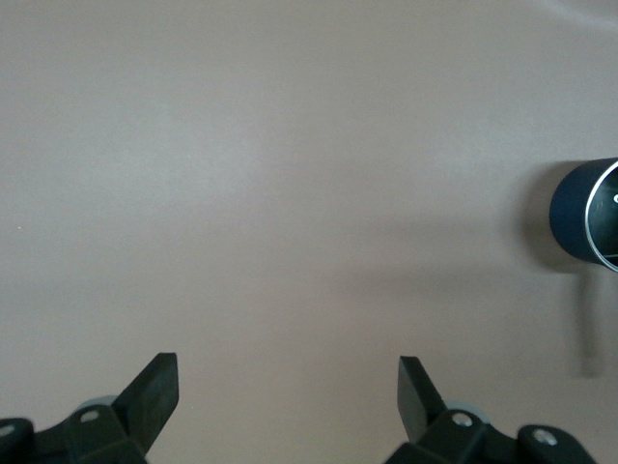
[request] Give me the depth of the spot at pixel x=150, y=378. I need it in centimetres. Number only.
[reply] 12.7
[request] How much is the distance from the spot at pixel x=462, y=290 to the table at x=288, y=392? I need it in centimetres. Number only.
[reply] 32.5
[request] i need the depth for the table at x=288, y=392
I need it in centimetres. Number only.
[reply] 60.8
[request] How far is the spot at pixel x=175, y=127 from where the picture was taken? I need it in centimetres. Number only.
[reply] 56.1
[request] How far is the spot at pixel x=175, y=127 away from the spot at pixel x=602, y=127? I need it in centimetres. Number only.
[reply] 64.9
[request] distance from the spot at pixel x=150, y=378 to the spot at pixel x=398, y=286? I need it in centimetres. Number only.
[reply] 50.2
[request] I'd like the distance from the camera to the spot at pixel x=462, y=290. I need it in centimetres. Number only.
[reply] 59.2
